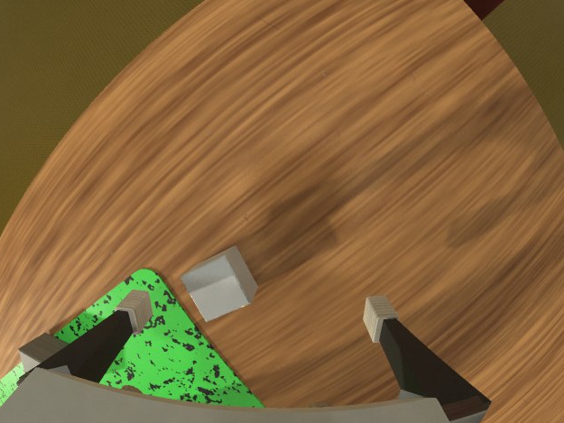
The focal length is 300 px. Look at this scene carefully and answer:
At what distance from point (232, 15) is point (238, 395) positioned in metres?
0.213

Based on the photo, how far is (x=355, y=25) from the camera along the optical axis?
5.11 inches

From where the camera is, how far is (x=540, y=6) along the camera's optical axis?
2.489 feet

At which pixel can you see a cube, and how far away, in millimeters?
[220,284], 120 millimeters

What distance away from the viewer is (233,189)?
0.140 meters

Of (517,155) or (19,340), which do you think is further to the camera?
(19,340)

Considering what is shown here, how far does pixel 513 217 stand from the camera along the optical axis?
13.3 centimetres

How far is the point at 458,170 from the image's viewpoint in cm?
13.3

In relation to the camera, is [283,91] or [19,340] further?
[19,340]

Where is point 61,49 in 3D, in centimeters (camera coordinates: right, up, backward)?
(-96.1, 70.8, -89.8)

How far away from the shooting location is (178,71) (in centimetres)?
13.7

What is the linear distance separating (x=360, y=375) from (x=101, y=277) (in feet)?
0.523

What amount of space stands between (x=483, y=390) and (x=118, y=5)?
4.759ft

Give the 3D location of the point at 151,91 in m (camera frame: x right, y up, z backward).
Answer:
(-0.070, 0.064, -0.138)

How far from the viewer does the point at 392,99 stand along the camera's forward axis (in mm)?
132

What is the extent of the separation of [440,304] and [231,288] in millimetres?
110

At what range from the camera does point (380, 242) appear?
138 mm
